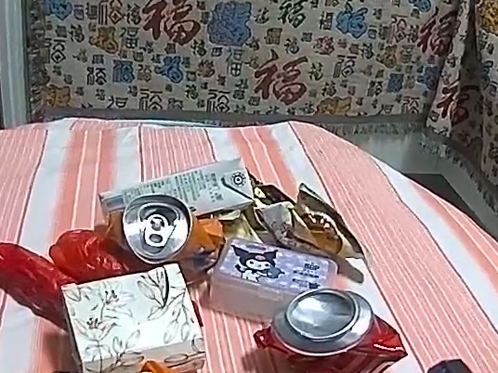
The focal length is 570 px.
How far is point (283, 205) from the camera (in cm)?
47.5
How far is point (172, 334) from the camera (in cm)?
34.3
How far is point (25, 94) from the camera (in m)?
1.160
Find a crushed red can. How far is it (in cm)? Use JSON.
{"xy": [331, 336], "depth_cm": 33.7}
